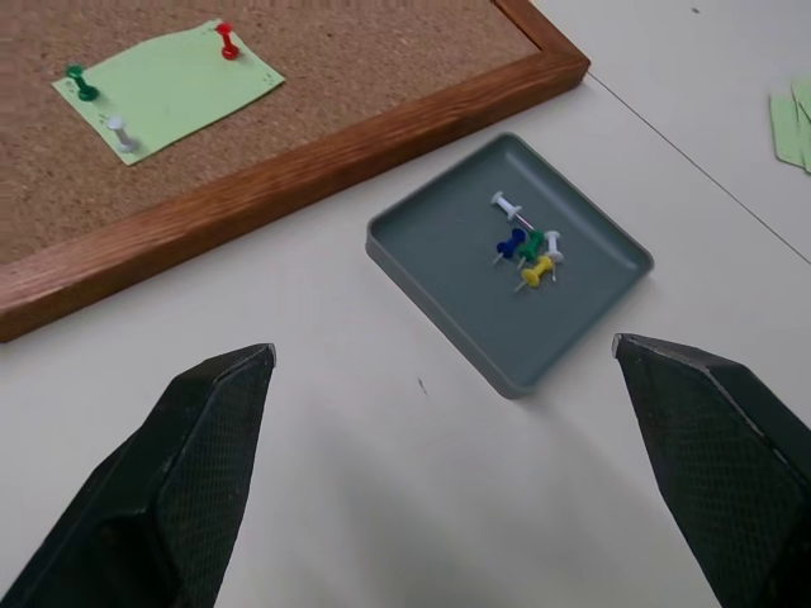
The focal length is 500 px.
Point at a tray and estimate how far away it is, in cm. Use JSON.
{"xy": [432, 241], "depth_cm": 21.0}
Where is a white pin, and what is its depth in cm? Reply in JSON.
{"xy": [128, 145], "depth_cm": 19.5}
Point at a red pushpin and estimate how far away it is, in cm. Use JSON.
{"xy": [229, 51], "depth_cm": 22.1}
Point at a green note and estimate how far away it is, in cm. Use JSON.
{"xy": [170, 85], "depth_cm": 21.1}
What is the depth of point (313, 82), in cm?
22.4
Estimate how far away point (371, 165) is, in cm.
21.6
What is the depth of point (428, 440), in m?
0.18
